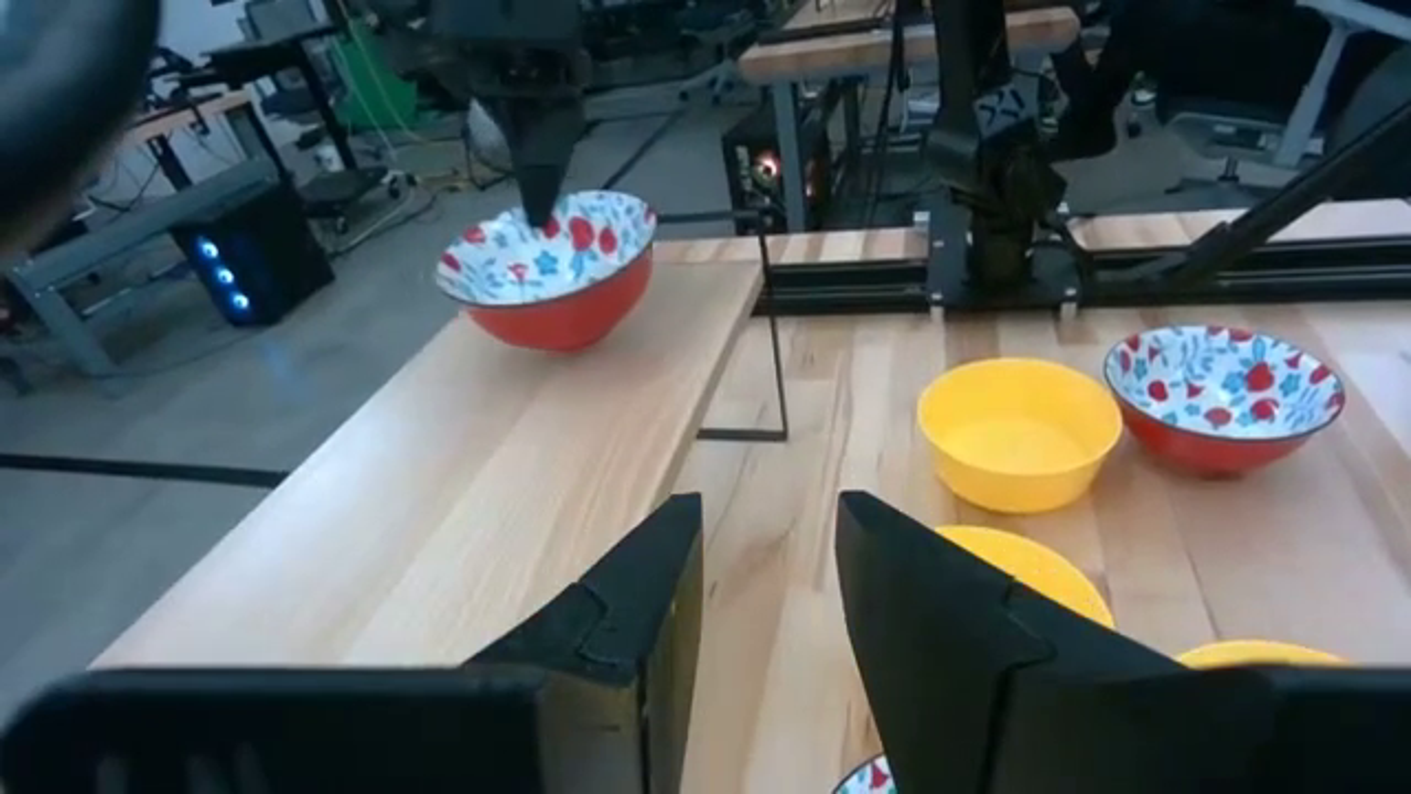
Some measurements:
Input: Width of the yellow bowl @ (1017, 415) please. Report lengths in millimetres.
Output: 114mm
